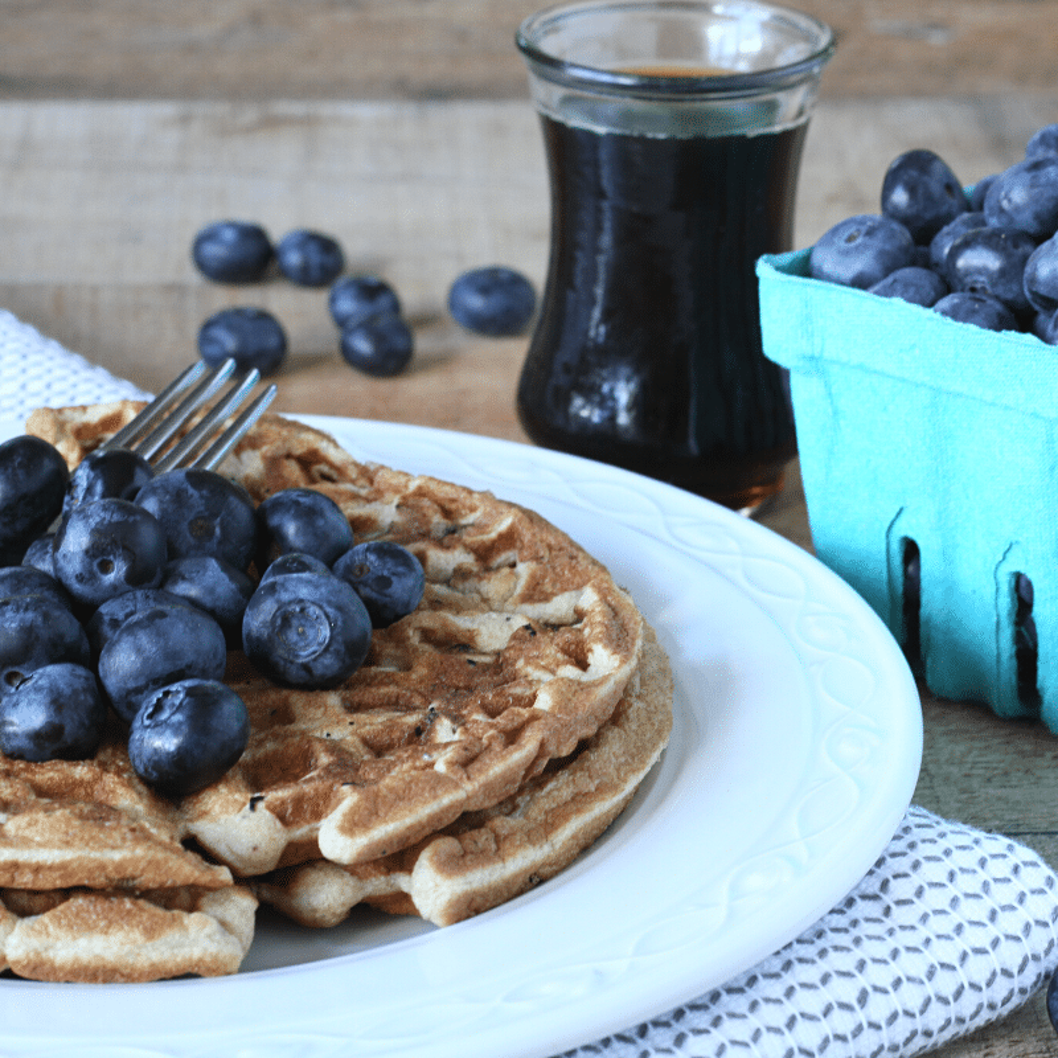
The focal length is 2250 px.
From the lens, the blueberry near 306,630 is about 27.4 cm away.
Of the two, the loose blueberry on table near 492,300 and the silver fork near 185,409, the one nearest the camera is the silver fork.
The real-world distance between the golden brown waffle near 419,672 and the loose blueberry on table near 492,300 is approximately 17.5 cm.
